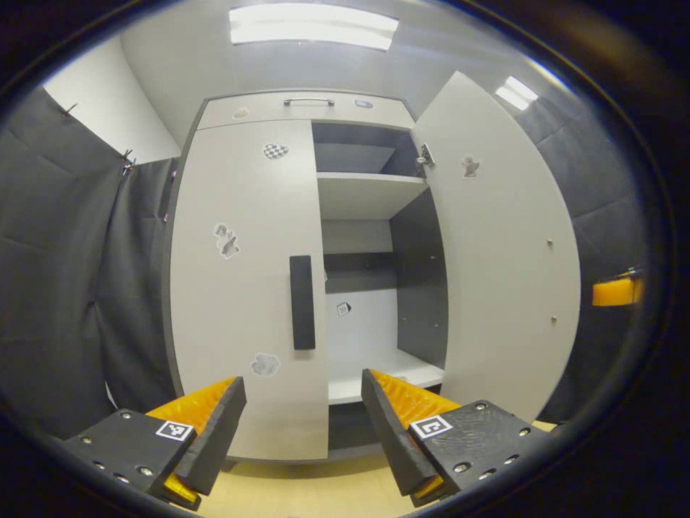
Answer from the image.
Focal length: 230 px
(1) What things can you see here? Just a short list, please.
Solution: Cabinet, stickers, gripper fingers, dark curtains, ceiling lights
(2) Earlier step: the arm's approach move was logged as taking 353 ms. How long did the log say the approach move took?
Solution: The approach move was logged as taking 353 ms.
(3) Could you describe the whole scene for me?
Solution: A pale cabinet stands in a space lined with dark curtains, under bright ceiling lights. Its right door is open, showing shelves inside, while the left door is shut and has a few stickers on it. Two black and orange gripper fingers reach in from the bottom of the view.
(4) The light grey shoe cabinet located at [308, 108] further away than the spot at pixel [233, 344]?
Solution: yes
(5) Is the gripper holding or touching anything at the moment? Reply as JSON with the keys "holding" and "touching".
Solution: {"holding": null, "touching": null}
